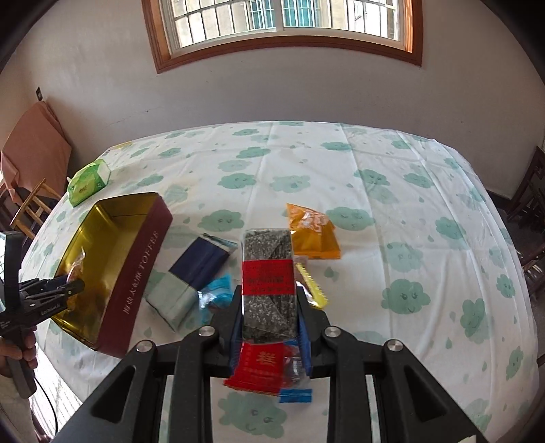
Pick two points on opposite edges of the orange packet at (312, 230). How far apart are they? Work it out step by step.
Real size ≈ 6.2 cm
Edges: (308, 207), (318, 259)
Size in the image = √((318 - 308)² + (259 - 207)²) = 53 px
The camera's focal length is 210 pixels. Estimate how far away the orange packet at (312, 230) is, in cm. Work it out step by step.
Depth = focal length × real size / size in the image = 210 × 6.2 / 53 = 24.6 cm
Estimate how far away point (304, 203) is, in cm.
30.1
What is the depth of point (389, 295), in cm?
20.1
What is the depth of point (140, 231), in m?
0.23
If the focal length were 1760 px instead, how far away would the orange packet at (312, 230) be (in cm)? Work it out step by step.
Depth = focal length × real size / size in the image = 1760 × 6.2 / 53 = 205.9 cm
